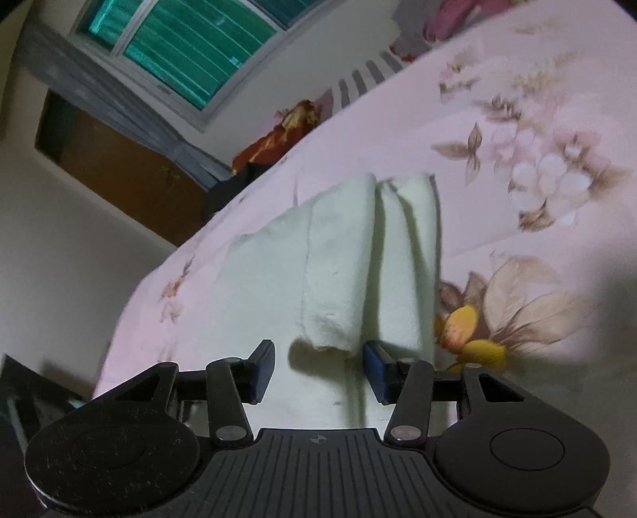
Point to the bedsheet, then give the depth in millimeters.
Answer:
[538,179], 140 millimeters

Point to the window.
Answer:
[191, 44]

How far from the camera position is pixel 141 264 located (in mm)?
2404

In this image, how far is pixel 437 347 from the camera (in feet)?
0.47

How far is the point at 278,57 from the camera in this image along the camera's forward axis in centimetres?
137.5

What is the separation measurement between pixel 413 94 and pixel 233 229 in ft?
1.05

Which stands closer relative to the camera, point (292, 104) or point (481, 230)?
point (481, 230)

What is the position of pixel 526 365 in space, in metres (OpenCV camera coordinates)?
(0.096, 0.042, 0.108)

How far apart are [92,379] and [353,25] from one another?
299.8cm

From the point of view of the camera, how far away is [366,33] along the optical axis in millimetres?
1222

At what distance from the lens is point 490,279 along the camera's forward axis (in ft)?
0.46

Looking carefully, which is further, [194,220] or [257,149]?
[194,220]

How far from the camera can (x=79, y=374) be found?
64.45 inches

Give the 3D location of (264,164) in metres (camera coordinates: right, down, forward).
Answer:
(-0.217, -0.441, 1.105)

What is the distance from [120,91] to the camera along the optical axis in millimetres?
1349

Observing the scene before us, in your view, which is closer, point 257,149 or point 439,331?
point 439,331

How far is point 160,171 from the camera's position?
1958mm

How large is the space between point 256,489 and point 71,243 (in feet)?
9.36

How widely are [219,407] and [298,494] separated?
0.111 ft
